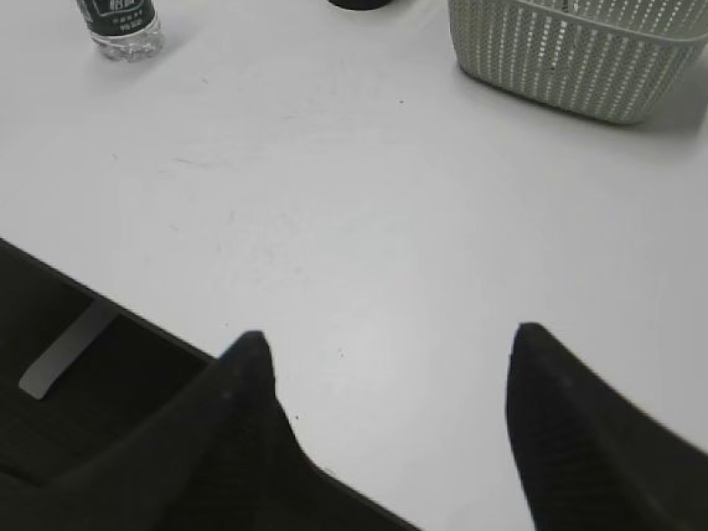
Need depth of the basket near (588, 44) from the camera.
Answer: 0.439 meters.
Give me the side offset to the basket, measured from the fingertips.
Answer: Right 0.147 meters.
